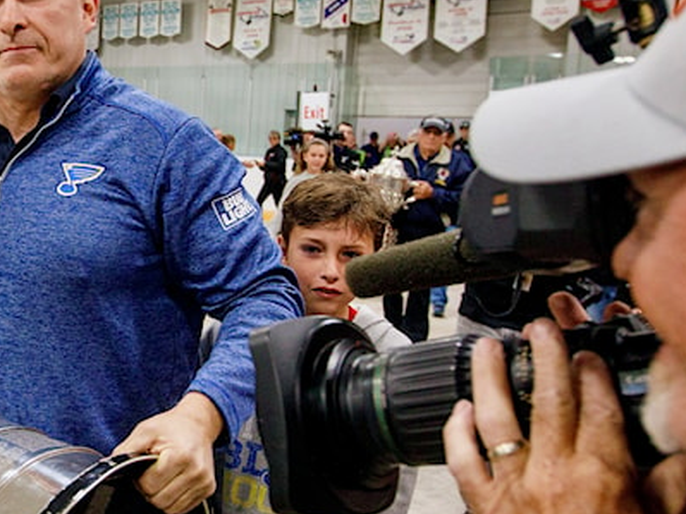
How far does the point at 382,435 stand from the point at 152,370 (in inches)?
29.7

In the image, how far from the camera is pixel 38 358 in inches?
56.4

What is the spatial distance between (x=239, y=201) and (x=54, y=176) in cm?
29

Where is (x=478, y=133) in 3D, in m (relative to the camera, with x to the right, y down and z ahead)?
(0.09, -0.08, 0.73)

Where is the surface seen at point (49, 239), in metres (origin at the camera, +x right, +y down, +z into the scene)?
(-0.43, -0.03, 1.43)

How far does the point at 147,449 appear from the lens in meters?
1.16

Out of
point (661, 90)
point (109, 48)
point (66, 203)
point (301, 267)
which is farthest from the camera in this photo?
point (109, 48)

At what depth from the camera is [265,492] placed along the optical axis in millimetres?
1747

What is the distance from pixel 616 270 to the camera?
689 mm

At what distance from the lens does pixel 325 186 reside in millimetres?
2041

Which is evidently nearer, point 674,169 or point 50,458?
point 674,169

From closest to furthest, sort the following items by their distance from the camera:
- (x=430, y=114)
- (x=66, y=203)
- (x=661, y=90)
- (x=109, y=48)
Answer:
(x=661, y=90)
(x=66, y=203)
(x=430, y=114)
(x=109, y=48)

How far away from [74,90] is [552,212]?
3.31 ft

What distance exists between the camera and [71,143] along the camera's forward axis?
1.49 meters

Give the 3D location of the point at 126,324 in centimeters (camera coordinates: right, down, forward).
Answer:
(-33, 10, 147)

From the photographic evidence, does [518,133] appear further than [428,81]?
No

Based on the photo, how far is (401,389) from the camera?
32.2 inches

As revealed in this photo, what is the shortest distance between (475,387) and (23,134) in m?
1.02

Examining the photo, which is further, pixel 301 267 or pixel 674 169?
pixel 301 267

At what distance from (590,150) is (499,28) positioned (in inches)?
562

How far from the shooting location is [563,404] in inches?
28.7

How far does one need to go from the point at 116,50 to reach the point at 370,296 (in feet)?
60.8

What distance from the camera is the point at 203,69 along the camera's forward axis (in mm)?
16206
